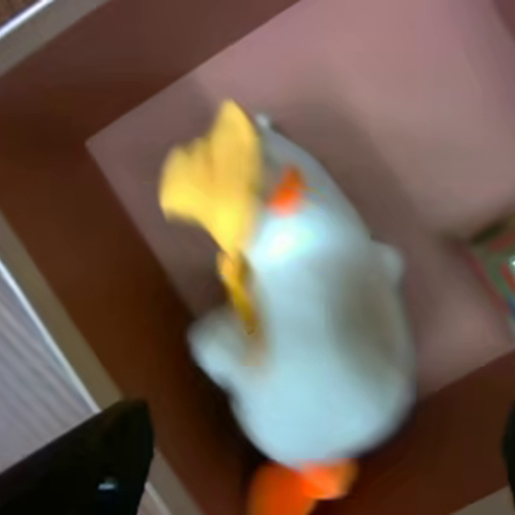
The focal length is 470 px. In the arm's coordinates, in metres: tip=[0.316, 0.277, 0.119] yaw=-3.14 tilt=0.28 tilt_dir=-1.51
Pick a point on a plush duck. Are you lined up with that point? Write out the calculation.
Plush duck: at (303, 349)
Going straight down, the gripper lands at: (323, 333)
Gap right in the picture: about -0.006 m
Gap up in the picture: about -0.006 m
Picture right, in the arm's axes = (cos(yaw), sin(yaw)) = (cos(-3.14), sin(-3.14)) = (-1.000, -0.002)
Picture up, in the arm's axes = (-sin(yaw), cos(yaw)) = (0.002, -1.000)
Move = gap right * picture right + gap up * picture up = -0.006 * (-1.000, -0.002) + (-0.006) * (0.002, -1.000) = (0.006, 0.006) m
Goal = tip + move = (0.316, 0.277) + (0.006, 0.006) = (0.322, 0.283) m
Distance to move = sqrt(0.006^2 + 0.006^2) = 0.008 m
Lined up (within 0.02 m)? 0.008 < 0.02, so yes
